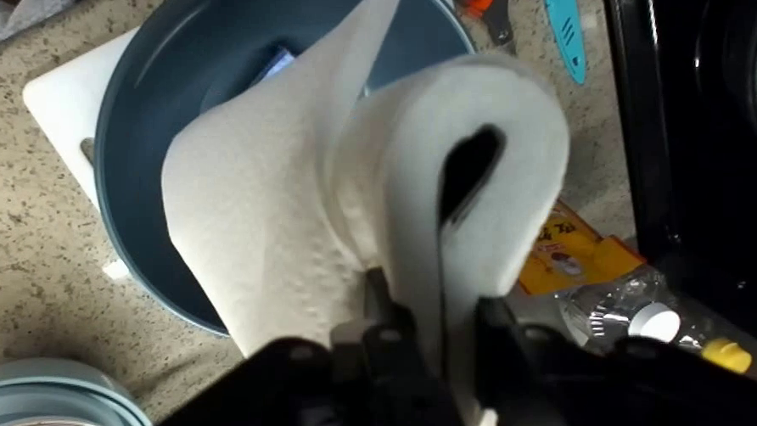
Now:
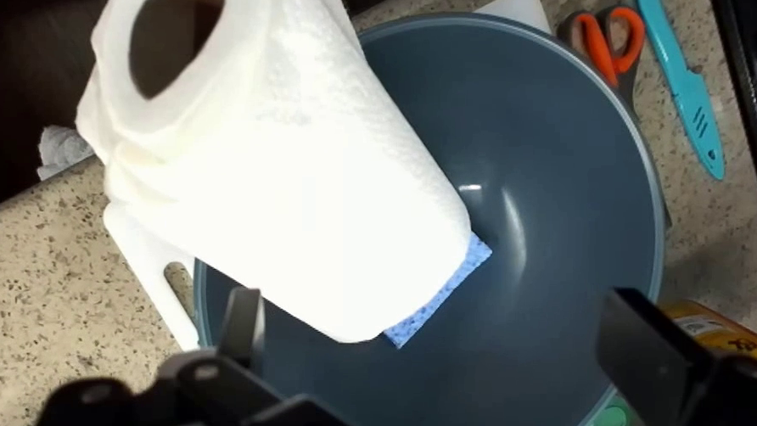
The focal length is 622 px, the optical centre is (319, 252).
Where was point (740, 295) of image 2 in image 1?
[588, 183]
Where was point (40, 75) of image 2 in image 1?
out of view
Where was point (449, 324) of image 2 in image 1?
hidden
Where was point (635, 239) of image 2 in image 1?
hidden
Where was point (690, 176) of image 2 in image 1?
[555, 79]
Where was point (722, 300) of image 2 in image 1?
[572, 187]
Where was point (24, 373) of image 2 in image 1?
out of view
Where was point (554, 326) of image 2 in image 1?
hidden
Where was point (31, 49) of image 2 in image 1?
out of view
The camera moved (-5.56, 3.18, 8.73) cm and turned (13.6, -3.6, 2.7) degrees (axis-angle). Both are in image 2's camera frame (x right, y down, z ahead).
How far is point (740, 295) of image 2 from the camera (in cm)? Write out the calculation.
Same point in image 1: (588, 183)
Lens distortion: small
With the camera's turn undone = (588, 183) rotated by (-13.6, 3.6, -2.7) degrees = (636, 318)
Shift in x = 636 - 740 = -104 px
Pixels from centre = 636 - 319 = 317 px
Depth = (focal length * move right - pixels from centre * move ahead) / shift = (622 * (-5.56) - 317 * 8.73) / (-104) = (-3458.32 - 2767.41) / (-104) = -6225.73 / (-104) = 59.9 cm
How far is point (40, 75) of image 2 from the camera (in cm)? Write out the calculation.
Same point in image 1: out of view, so can't triangulate
Depth by eye: about 115.3 cm
